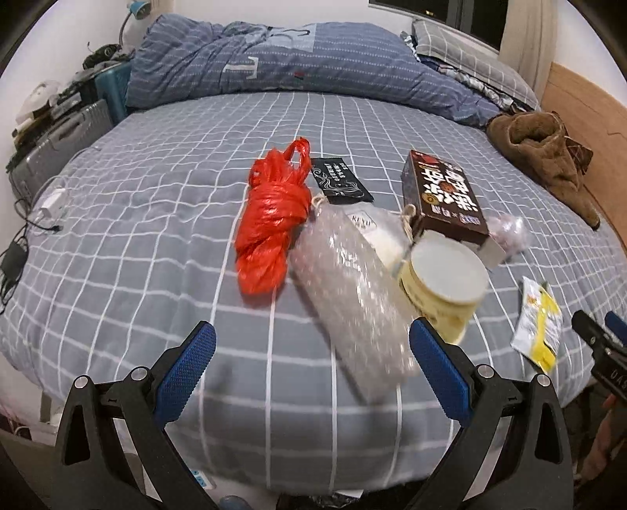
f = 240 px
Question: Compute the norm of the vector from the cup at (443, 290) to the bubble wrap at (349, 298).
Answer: 64 millimeters

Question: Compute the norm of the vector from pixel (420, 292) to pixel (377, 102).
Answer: 777 millimeters

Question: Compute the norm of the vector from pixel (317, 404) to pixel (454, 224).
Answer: 212 millimeters

